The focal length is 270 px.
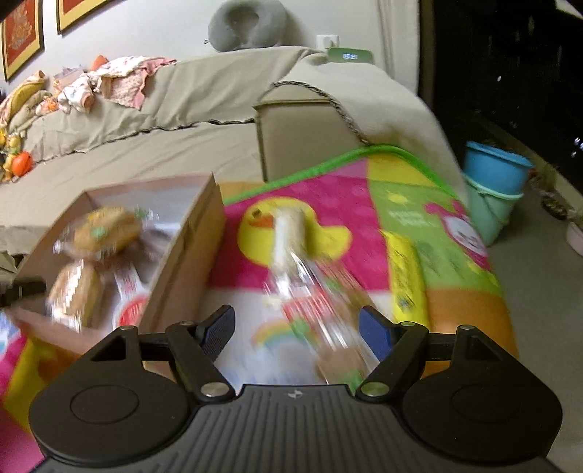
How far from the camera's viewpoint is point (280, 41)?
882 mm

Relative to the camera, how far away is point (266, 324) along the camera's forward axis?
0.683 ft

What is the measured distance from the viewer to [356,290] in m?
0.210

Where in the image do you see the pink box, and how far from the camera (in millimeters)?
(182, 255), 193 millimeters

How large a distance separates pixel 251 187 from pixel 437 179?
0.912 feet

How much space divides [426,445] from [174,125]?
3.778 feet

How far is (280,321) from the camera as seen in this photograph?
0.210 metres

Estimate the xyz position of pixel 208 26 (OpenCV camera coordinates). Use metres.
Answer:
(-0.368, -0.914, 0.822)

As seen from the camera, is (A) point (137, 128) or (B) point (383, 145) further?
(A) point (137, 128)

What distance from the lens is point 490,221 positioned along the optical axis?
35.59 inches

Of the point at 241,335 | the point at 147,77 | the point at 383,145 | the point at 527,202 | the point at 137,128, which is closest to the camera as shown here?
the point at 241,335

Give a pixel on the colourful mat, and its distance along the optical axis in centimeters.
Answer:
(338, 203), 33.2 centimeters

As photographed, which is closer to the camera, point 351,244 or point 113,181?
point 351,244

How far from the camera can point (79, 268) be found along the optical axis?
0.203 m

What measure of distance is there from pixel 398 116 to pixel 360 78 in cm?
17.7

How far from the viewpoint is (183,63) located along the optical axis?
80.0 cm

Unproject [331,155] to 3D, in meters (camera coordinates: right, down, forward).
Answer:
(0.050, -0.123, 0.362)

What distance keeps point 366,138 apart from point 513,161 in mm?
802

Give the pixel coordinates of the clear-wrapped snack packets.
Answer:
(309, 302)

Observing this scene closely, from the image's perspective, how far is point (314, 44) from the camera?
2.938ft
